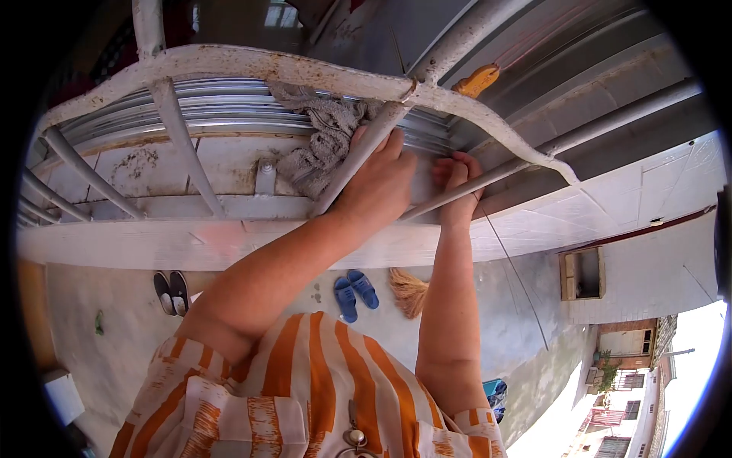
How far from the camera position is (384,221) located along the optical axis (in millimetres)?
261

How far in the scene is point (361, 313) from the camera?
1362 mm

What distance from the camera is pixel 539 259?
233.2 cm

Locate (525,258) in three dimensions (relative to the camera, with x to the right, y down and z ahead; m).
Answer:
(1.578, 0.150, 2.129)

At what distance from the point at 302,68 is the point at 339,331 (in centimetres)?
40.5

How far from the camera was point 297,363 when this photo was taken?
18.5 centimetres

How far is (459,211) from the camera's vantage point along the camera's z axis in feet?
0.996

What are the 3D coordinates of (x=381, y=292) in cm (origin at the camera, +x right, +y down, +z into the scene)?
(2.6, 29.7, 141.9)

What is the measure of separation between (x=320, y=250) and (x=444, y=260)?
17.1 cm

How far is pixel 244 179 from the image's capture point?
0.795 feet

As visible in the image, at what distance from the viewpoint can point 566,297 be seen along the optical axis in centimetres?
265.8

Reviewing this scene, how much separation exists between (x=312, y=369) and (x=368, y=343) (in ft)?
0.576

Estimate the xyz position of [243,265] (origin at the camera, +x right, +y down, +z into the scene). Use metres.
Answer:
(-0.143, 0.023, 0.221)

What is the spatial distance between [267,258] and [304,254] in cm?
4.2

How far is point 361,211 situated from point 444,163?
0.187 meters

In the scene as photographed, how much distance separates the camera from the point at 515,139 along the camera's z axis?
0.114 m

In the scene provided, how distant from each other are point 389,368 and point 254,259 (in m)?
0.208

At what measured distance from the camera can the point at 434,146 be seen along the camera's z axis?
363 mm
